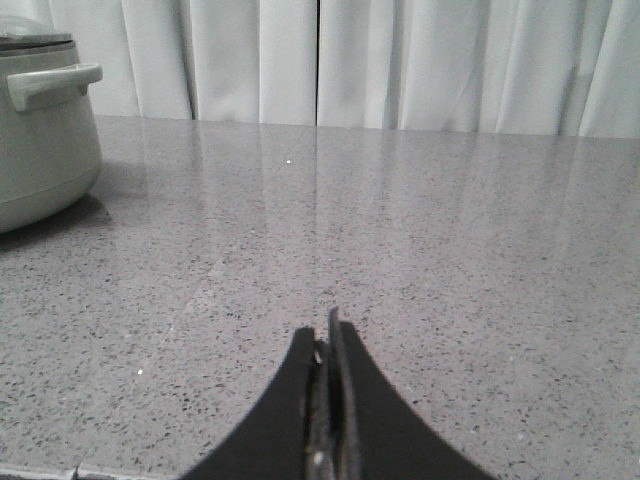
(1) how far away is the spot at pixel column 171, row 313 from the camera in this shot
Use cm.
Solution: The depth is 29.4 cm.
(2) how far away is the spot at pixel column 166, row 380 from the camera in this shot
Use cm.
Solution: The depth is 24.2 cm.
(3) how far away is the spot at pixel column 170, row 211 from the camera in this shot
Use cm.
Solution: The depth is 43.8 cm.
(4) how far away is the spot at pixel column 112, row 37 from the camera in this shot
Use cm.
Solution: The depth is 74.2 cm.
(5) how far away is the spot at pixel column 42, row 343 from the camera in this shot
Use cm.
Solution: The depth is 26.7 cm.
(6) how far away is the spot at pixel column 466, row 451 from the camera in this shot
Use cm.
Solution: The depth is 20.6 cm.
